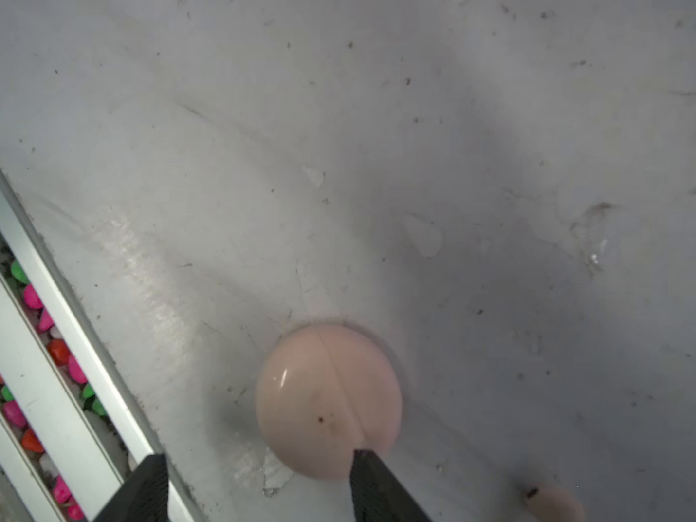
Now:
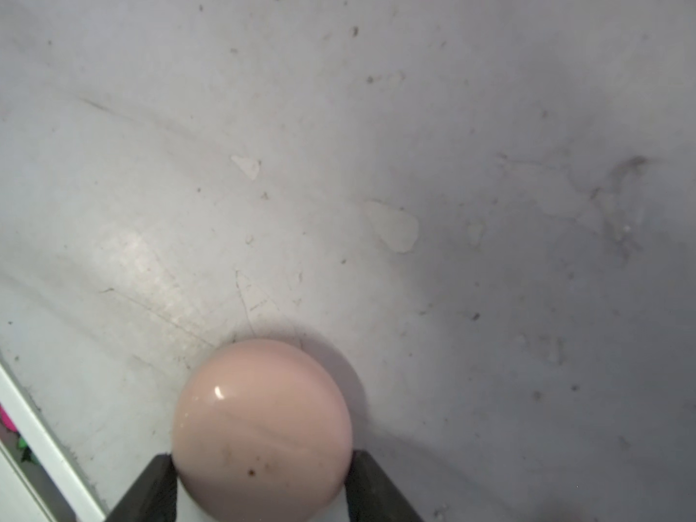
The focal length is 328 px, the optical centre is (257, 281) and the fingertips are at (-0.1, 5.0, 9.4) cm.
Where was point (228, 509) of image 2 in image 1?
[288, 451]
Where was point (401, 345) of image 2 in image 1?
[422, 330]
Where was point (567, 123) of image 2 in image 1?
[558, 171]
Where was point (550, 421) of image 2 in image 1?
[528, 398]
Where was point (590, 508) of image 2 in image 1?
[551, 466]
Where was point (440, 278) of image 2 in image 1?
[455, 280]
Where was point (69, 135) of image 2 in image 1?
[166, 132]
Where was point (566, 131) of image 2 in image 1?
[556, 177]
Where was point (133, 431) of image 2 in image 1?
[196, 386]
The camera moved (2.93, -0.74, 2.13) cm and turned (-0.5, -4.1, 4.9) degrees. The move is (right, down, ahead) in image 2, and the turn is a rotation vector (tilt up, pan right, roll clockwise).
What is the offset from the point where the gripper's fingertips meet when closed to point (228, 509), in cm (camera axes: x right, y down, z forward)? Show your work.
In image 1: (288, 451)
Lens distortion: small
Corrected for the turn = (288, 451) rotated by (0.5, 4.1, -4.9) degrees = (326, 445)
Disparity in x = 326 - 228 = 98 px
Pixels from centre = 326 - 257 = 69 px
Depth = (focal length × move right - pixels from centre × move ahead) / disparity = (328 × 2.93 - 69 × 2.13) / 98 = (961.04 - 146.97) / 98 = 814.07 / 98 = 8.3 cm
Right of the camera ≈ -0.7 cm
Down from the camera ≈ 5.4 cm
Offset = (right, down, depth) - fingertips = (-0.7, 5.4, 8.3) - (-0.1, 5.0, 9.4) = (-0.6, 0.4, -1.1) cm
Would the fingertips close on that exact spot? yes
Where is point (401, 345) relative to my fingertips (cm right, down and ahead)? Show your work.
In image 1: (422, 330)
Lens distortion: small
Corrected for the turn = (422, 330) rotated by (0.5, 4.1, -4.9) degrees = (456, 313)
Disparity in x = 456 - 401 = 55 px
Pixels from centre = 456 - 257 = 199 px
Depth = (focal length × move right - pixels from centre × move ahead) / disparity = (328 × 2.93 - 199 × 2.13) / 55 = (961.04 - 423.87) / 55 = 537.17 / 55 = 9.8 cm
Right of the camera = (x - centre x) × depth / focal length = (401 - 257) × 9.8 / 328 = 4.3 cm
Down from the camera = (y - centre y) × depth / focal length = (345 - 281) × 9.8 / 328 = 1.9 cm
Offset = (right, down, depth) - fingertips = (4.3, 1.9, 9.8) - (-0.1, 5.0, 9.4) = (4.4, -3.1, 0.4) cm
Would the fingertips close on that exact spot? no
